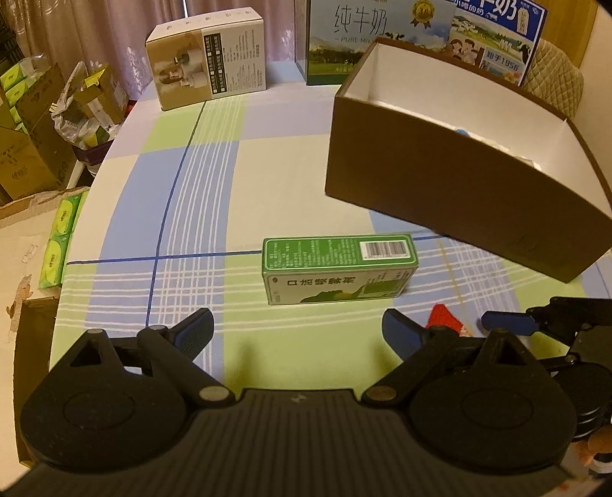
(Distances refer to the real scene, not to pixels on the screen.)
A straight line from the spot at (204, 388) to the spot at (510, 197) would be 26.7 centimetres long.
Measured point to point, the spot at (75, 221) and the spot at (426, 272) are 69.1 centimetres apart.
The range from the camera to the spot at (75, 221) is 50.7 centimetres.
From where the picture was taken, the spot at (510, 197) is about 20.4 centimetres away.
The range from the camera to the spot at (143, 245) is 26.7 centimetres.
The camera is separated from the spot at (280, 289) by 21.6 centimetres.
